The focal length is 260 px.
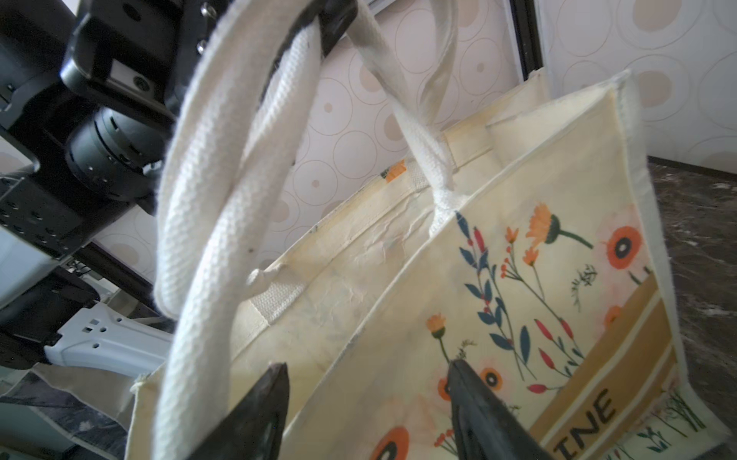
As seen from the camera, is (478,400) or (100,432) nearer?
(478,400)

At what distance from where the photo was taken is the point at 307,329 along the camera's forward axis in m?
0.233

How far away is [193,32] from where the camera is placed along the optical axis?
0.114 meters

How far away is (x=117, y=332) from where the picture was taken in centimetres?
31.2

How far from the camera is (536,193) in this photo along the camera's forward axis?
0.135m

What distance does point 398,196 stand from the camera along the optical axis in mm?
245

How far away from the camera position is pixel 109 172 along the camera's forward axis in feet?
0.519

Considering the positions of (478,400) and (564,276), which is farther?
(564,276)

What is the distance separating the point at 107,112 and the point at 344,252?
0.586ft

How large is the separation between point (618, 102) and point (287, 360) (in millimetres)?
281

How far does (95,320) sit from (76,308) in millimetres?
24

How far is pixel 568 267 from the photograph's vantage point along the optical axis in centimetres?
14.9

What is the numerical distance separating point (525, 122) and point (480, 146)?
0.134 ft

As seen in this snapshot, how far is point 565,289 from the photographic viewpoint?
150 millimetres

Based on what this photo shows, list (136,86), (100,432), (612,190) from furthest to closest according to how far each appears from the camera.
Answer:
(100,432)
(612,190)
(136,86)

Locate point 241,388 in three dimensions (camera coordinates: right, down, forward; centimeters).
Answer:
(-10.4, 12.4, 21.0)

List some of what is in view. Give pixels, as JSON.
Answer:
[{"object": "white rope handle", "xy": [207, 179]}]

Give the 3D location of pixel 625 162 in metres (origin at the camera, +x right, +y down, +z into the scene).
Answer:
(0.141, -0.034, 0.140)
